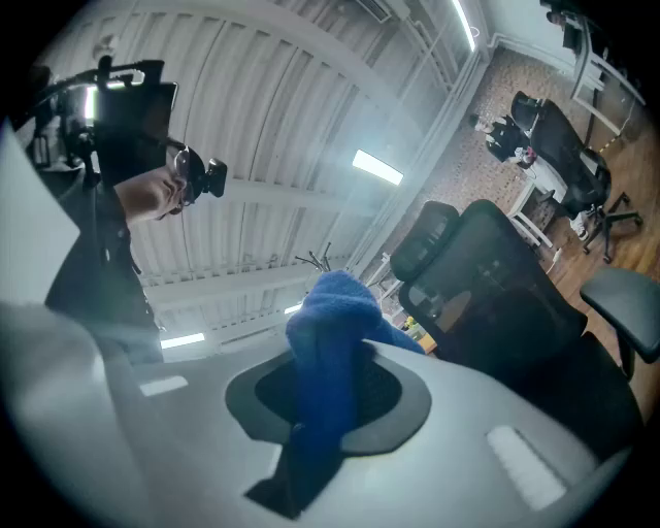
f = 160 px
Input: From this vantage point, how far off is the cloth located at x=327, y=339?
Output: Roughly 7.7 centimetres from the viewpoint.
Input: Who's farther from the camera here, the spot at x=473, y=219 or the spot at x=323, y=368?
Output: Farther: the spot at x=473, y=219
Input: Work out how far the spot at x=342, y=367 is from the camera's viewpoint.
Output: That's 7.6 centimetres.
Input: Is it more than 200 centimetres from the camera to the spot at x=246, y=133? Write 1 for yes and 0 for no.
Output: 0
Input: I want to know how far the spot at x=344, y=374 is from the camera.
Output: Roughly 7.5 centimetres from the viewpoint.
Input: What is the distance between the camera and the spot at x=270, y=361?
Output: That's 6.4 centimetres.
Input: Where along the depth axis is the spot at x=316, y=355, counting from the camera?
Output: I'd say 7.5 centimetres.
